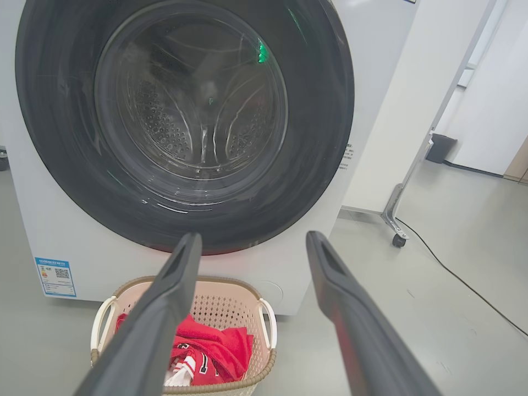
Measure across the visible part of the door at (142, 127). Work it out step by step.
True span ≈ 45.5 cm
Edges: (27, 127), (350, 127)
Apparent span = 350 - 27 = 323 px
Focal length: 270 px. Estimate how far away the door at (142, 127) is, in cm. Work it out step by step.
Distance from the camera = focal length * true span / apparent span = 270 * 45.5 / 323 = 38.0 cm
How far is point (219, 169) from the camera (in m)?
0.48
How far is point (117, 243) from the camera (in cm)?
51.5
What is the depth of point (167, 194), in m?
0.47
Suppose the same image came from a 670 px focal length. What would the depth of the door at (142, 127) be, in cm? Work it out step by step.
Distance from the camera = focal length * true span / apparent span = 670 * 45.5 / 323 = 94.4 cm
